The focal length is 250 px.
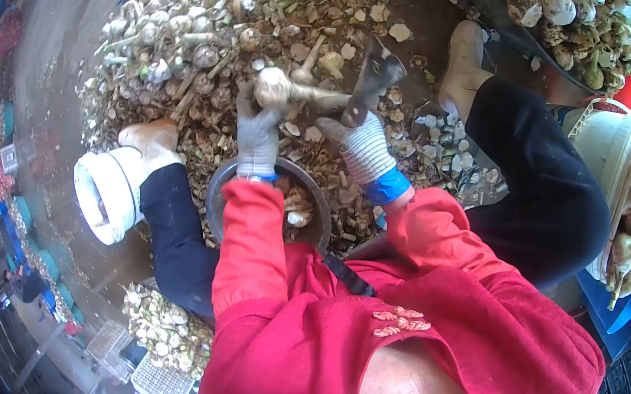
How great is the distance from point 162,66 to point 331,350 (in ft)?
1.886

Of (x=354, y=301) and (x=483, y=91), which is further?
(x=483, y=91)

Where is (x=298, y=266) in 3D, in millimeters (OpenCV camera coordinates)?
(-31, 124, 426)

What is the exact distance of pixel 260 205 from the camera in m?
0.351

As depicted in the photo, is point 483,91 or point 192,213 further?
point 192,213

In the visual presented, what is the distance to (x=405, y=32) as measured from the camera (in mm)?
438

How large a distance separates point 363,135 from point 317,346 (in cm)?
24.6

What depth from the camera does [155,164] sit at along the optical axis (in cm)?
56.2

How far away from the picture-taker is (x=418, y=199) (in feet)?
0.943

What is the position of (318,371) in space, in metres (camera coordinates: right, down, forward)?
(0.001, 0.147, 0.170)

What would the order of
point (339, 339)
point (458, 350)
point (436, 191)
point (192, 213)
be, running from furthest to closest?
point (192, 213) → point (436, 191) → point (339, 339) → point (458, 350)

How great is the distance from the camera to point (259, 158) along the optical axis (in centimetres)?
36.0

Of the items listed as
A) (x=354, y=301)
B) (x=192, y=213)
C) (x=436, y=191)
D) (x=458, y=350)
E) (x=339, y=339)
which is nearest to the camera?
(x=458, y=350)

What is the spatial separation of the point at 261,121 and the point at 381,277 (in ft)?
0.916

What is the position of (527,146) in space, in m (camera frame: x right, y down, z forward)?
(0.298, -0.065, 0.246)

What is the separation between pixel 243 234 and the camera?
1.106 feet

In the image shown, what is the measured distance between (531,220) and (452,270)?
0.449 feet

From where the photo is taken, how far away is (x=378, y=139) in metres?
0.304

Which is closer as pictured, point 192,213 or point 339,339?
point 339,339

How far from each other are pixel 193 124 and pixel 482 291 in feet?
2.400

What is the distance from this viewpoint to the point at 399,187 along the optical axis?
31.0cm

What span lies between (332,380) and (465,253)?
218mm

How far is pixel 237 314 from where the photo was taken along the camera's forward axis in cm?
24.4
